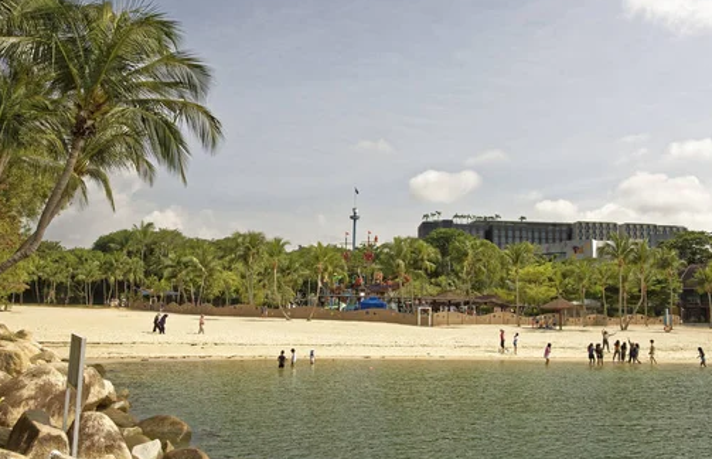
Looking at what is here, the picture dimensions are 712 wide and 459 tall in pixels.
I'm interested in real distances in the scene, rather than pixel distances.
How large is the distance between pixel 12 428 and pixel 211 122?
370 inches

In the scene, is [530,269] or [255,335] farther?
[530,269]

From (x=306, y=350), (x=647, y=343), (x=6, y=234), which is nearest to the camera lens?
(x=6, y=234)

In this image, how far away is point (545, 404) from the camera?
25.2 m

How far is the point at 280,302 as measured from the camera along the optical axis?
74.4 m

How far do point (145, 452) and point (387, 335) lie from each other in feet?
126

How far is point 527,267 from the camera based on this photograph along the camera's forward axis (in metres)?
80.5

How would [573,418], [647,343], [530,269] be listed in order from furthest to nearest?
[530,269]
[647,343]
[573,418]

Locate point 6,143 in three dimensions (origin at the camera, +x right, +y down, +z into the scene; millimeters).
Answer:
(-9407, -2303, 17823)

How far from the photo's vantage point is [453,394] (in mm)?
26762

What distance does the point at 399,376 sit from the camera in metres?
32.2

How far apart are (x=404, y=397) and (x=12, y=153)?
16.1 m

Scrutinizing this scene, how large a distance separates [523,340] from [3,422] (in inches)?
1690

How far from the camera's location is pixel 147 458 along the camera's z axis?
45.2 feet

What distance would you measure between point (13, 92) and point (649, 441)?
20.4 metres

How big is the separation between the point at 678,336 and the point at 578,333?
8.79 metres

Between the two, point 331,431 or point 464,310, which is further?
point 464,310

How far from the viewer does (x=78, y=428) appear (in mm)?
12137

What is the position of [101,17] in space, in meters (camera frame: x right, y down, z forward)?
(-6.72, -5.58, 17.49)

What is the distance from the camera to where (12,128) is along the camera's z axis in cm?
1782

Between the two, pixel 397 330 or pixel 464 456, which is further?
pixel 397 330

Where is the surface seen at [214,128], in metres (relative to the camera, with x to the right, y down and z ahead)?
(-3.93, -2.81, 18.52)

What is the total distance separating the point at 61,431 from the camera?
11.6 meters
